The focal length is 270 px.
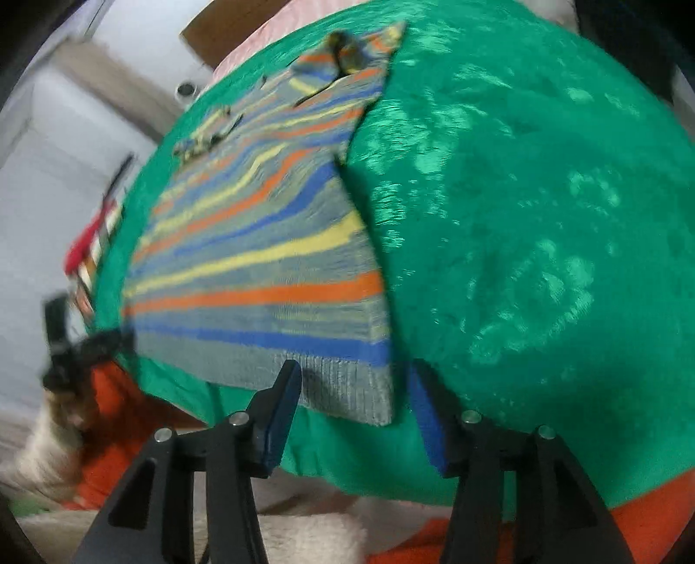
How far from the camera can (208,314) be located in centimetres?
18.0

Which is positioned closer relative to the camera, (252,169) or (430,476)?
(430,476)

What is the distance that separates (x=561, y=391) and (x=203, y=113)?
2.959ft

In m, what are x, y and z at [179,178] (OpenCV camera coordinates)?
(-0.282, -0.200, 0.345)

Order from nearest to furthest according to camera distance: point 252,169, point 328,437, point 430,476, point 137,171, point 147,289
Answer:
point 430,476 < point 328,437 < point 252,169 < point 147,289 < point 137,171

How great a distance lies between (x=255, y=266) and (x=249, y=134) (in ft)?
0.650

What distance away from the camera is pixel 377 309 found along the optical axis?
11.8 cm

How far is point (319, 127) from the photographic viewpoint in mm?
188

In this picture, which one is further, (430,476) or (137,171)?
(137,171)

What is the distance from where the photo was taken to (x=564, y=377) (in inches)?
2.91

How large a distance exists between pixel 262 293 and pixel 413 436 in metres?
0.115

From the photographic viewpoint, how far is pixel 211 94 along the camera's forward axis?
68.3 centimetres

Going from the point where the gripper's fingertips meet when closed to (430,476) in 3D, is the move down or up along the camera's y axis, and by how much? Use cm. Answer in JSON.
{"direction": "down", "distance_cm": 4.3}

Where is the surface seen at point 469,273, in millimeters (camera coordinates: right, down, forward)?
(51, -11, 104)

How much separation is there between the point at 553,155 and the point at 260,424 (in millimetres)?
173

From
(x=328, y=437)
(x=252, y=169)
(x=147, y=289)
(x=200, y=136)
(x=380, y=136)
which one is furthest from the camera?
(x=200, y=136)

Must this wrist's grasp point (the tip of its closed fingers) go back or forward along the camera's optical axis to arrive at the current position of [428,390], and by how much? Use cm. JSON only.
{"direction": "back", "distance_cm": 4.2}

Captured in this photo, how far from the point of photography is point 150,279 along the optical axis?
0.265 m

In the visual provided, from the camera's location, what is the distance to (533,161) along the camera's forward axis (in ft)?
0.319

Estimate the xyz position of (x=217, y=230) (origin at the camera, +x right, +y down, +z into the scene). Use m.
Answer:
(-0.114, -0.060, 0.206)

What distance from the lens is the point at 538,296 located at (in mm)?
86

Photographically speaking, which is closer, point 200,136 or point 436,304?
point 436,304

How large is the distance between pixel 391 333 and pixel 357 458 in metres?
0.066

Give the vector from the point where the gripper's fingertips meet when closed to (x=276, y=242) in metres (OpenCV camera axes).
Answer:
(-0.047, -0.072, 0.031)

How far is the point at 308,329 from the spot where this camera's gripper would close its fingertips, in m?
0.031

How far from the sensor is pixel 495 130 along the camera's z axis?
114 millimetres

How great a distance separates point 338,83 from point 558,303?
10.77 inches
